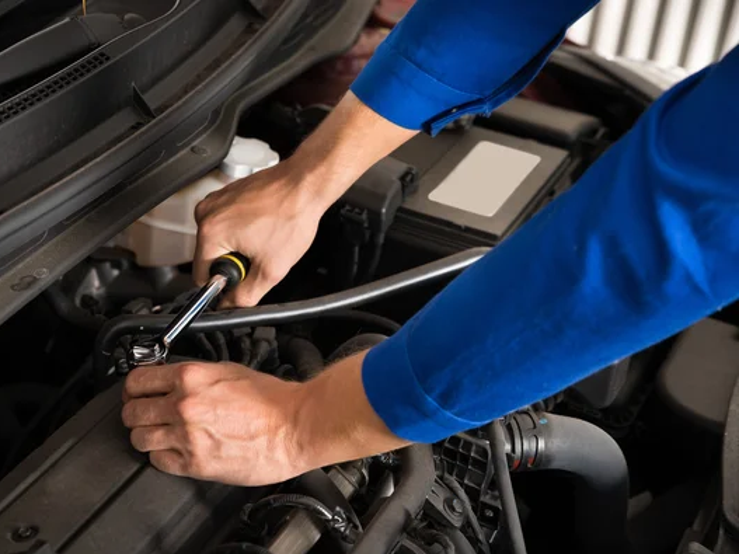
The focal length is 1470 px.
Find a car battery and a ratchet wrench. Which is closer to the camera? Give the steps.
Car battery: pixel (471, 190), depth ~ 138.6 cm
Ratchet wrench: pixel (191, 310), depth ~ 115.3 cm
Comparison: 115.3 < 138.6
Answer: ratchet wrench
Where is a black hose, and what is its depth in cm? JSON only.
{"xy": [288, 307], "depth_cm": 121.4}
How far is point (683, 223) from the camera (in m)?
0.89
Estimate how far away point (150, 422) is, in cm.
110.4
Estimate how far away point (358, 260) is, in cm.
134.8
